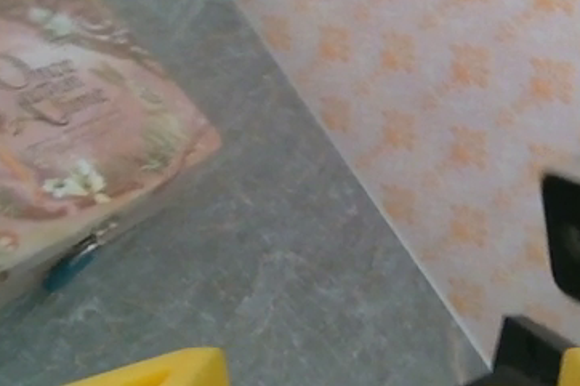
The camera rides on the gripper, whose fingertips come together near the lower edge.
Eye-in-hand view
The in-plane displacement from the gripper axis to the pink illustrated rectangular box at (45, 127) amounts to 21.2cm to the left and 8.5cm down.
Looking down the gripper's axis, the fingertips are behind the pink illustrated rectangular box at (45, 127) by 27.6cm.
